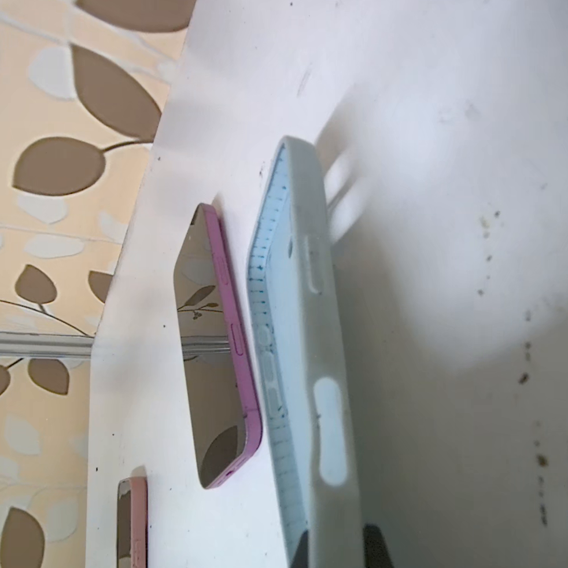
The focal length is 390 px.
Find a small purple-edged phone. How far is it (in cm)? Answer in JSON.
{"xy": [227, 429], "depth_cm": 19.0}
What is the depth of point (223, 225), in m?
0.23
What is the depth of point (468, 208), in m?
0.10
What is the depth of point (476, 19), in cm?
9.9
